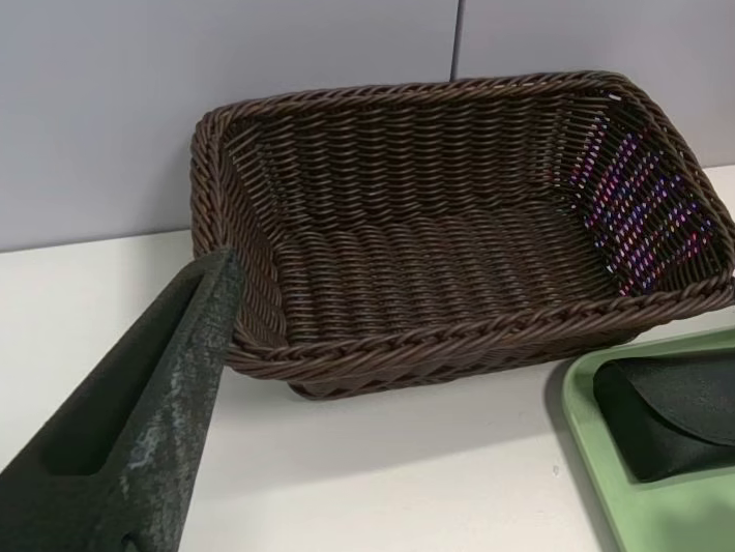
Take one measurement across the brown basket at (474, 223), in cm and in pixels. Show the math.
Physical size ≈ 18.8 cm
Opposite edges: (446, 83), (488, 371)
Size in the image = √((488 − 446)² + (371 − 83)²) = 291 px
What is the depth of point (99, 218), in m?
0.463
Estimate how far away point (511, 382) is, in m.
0.426
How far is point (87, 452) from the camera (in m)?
0.078
